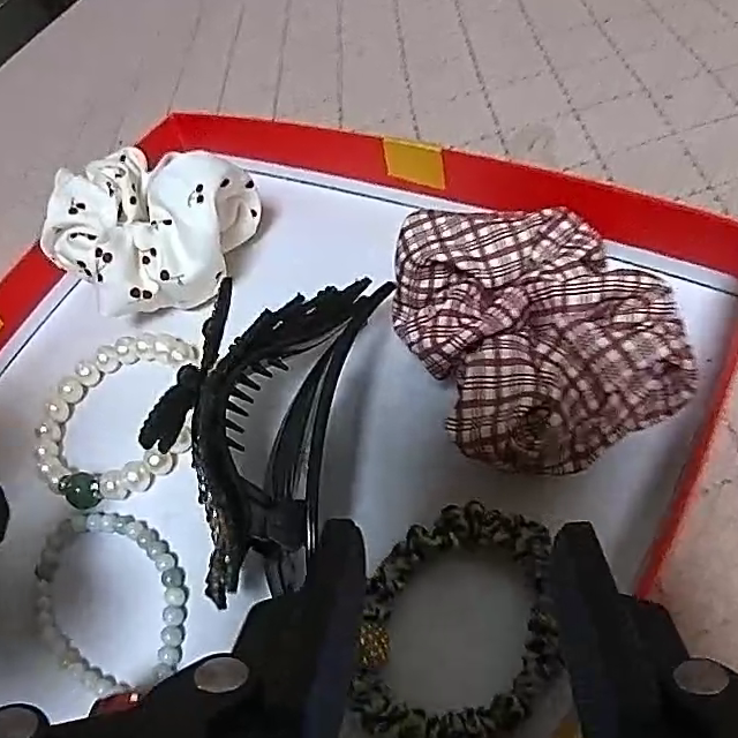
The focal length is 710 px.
Seen from the camera, in which direction would pushing the plaid scrunchie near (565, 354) sideways first bring it nearer to the black hair clip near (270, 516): right or left? Format: JSON
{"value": "left"}
After spinning the image a full circle, would the plaid scrunchie lie left or right of centre? Format: JSON
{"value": "right"}
After rotating the image 180 degrees, would the black hair clip be shown higher than the plaid scrunchie? Format: JSON
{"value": "yes"}
